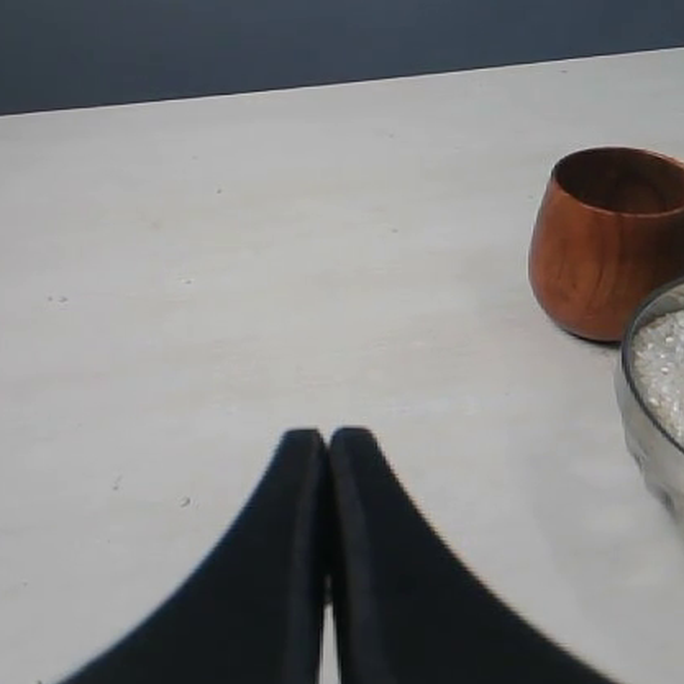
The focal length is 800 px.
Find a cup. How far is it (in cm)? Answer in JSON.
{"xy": [614, 240], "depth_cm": 35.3}
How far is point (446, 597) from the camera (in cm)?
7.4
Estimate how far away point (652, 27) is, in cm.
98.6
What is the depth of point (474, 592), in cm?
7.5
